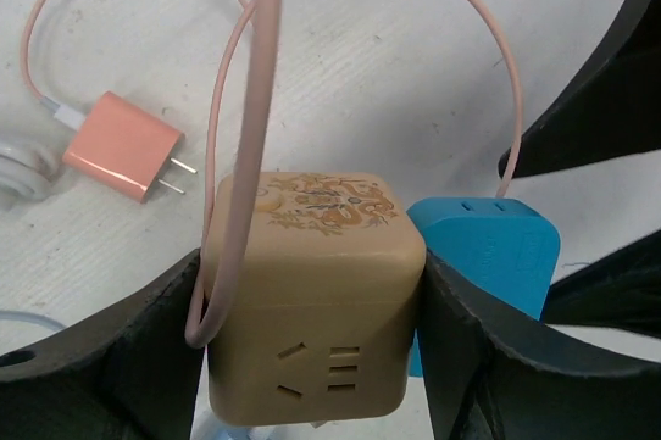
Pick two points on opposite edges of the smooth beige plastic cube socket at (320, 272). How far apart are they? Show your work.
True span ≈ 7.1 cm
Edge pixels: (298, 422), (336, 174)
Span in pixels = √((336 − 298)² + (422 − 174)²) = 251 px
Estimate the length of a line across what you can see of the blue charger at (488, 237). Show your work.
True span ≈ 5.1 cm
Edge pixels: (425, 199), (551, 275)
Span in pixels = √((551 − 425)² + (275 − 199)²) = 147 px
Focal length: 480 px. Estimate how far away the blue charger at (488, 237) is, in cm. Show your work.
Depth = focal length × true span ÷ span in pixels = 480 × 5.1 ÷ 147 = 16.7 cm
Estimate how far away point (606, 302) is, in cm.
16.4
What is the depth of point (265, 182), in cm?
14.0
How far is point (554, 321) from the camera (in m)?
0.176
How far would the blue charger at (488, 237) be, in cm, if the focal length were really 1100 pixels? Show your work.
Depth = focal length × true span ÷ span in pixels = 1100 × 5.1 ÷ 147 = 38.2 cm
